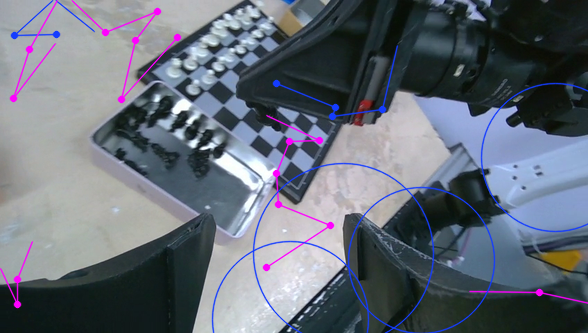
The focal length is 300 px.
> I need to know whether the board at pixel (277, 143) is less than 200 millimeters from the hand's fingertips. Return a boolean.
False
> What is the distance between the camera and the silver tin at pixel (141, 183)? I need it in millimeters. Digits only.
317
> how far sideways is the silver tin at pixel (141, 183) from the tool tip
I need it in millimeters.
left: 160
